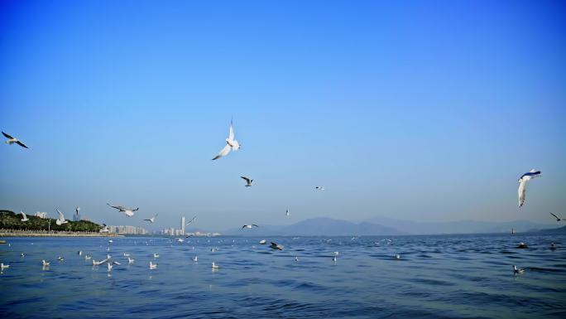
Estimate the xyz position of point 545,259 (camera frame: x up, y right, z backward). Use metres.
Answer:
(-8.84, 23.18, -34.25)

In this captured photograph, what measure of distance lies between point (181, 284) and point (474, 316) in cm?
1515

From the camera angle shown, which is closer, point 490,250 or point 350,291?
point 350,291

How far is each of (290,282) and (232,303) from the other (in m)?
7.12

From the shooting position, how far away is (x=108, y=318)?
13992mm

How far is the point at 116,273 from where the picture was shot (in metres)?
27.1

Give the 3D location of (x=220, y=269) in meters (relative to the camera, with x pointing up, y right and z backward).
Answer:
(-8.52, -4.84, -30.06)

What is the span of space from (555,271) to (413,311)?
1686cm

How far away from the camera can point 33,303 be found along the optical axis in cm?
1653

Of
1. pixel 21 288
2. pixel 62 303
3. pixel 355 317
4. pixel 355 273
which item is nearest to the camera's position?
pixel 355 317

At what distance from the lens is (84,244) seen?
7700 cm

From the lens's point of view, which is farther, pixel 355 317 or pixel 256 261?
pixel 256 261

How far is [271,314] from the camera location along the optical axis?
573 inches

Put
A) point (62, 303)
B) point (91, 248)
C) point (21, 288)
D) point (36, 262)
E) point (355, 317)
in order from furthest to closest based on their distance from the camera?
point (91, 248) → point (36, 262) → point (21, 288) → point (62, 303) → point (355, 317)

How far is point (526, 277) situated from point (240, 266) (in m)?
20.9

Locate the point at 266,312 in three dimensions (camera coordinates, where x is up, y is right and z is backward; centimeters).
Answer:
(-585, -65, -1484)

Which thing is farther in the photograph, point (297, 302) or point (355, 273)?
point (355, 273)

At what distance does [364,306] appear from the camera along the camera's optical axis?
15.9 meters

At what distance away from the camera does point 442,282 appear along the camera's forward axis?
72.5 feet

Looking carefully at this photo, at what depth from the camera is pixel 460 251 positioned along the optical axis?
2018 inches

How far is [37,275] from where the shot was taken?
1002 inches

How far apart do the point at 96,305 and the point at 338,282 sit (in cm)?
1266

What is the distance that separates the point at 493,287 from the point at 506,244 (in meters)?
55.5
